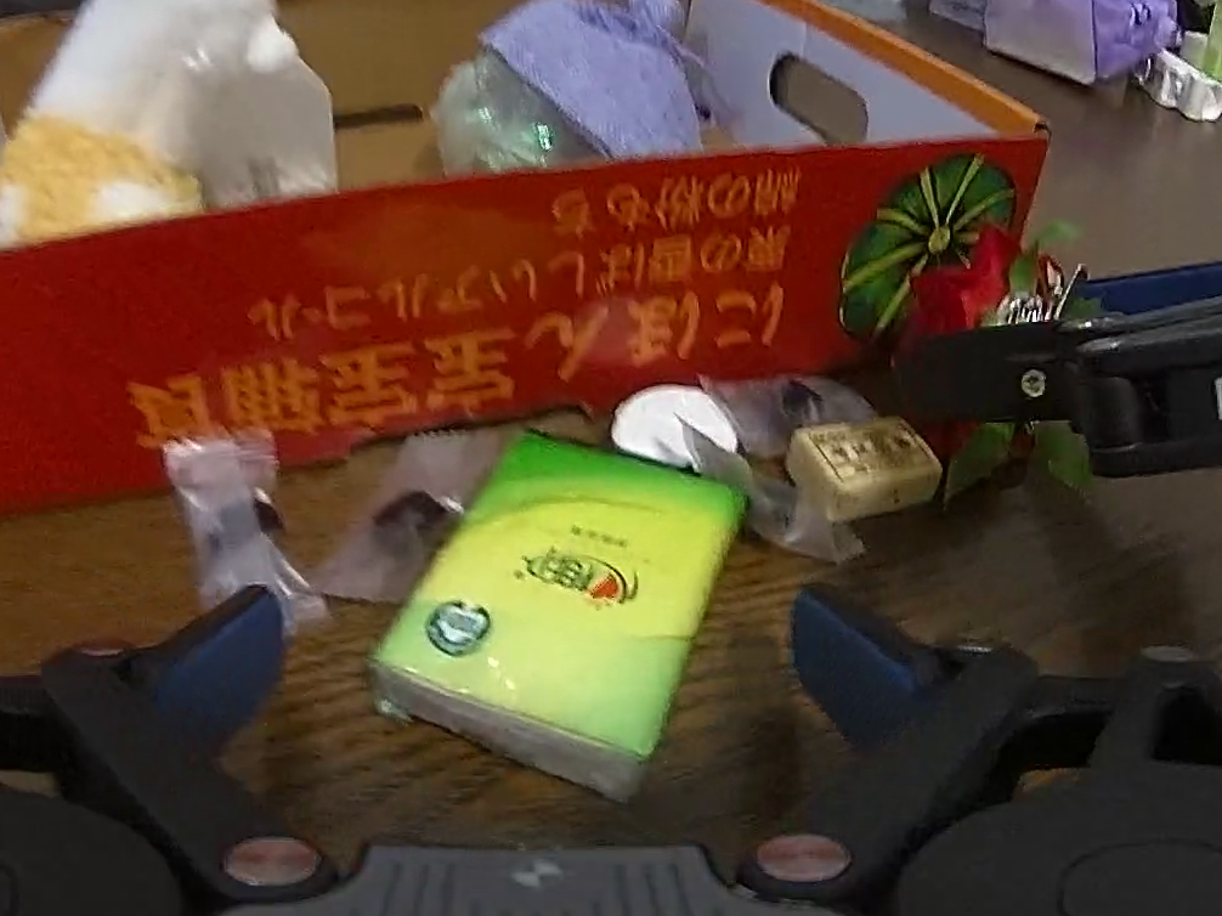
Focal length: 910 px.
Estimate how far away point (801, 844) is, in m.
0.062
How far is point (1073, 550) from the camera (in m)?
0.188
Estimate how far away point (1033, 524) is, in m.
0.195
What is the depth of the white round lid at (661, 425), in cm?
20.9
